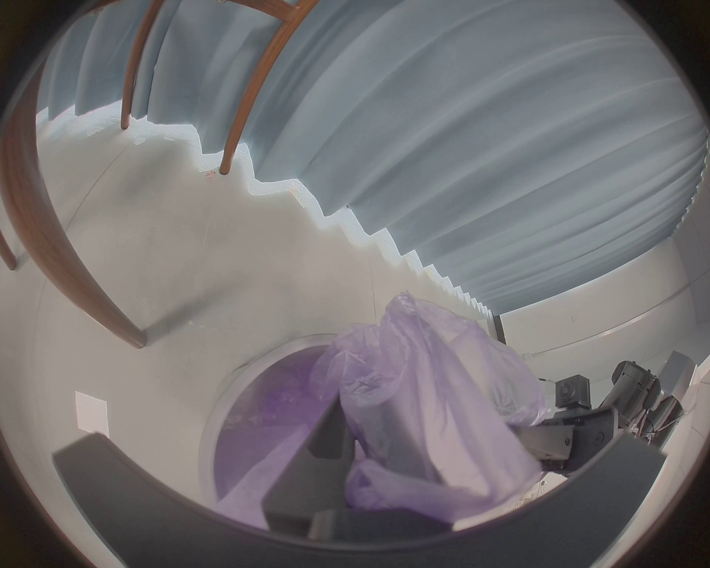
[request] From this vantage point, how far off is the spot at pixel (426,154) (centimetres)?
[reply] It's roughly 40.5 centimetres from the lens.
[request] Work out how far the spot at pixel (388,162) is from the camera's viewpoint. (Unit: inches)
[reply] Its depth is about 16.5 inches.
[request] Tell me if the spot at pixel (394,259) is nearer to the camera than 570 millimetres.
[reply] no
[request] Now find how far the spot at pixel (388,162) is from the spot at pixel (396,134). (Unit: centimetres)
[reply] About 8.5 centimetres, straight-line.
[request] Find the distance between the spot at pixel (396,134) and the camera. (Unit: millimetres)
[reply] Maybe 337 millimetres.
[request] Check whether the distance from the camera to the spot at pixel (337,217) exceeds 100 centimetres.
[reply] no
